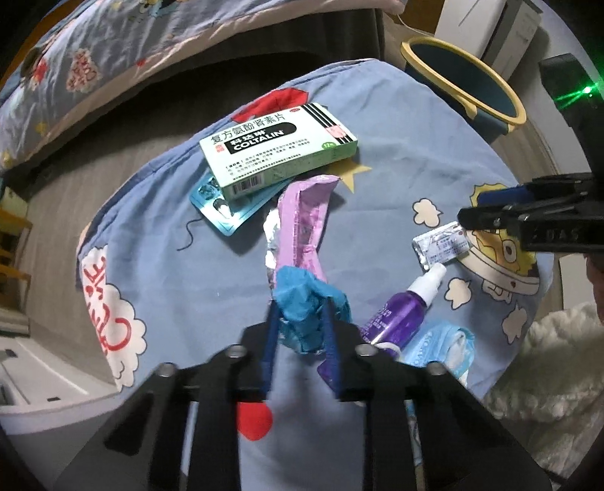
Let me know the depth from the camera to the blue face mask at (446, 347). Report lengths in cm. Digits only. 12.3
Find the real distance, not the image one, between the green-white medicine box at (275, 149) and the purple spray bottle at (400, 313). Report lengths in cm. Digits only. 15.6
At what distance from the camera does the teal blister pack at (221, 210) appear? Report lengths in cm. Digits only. 17.7
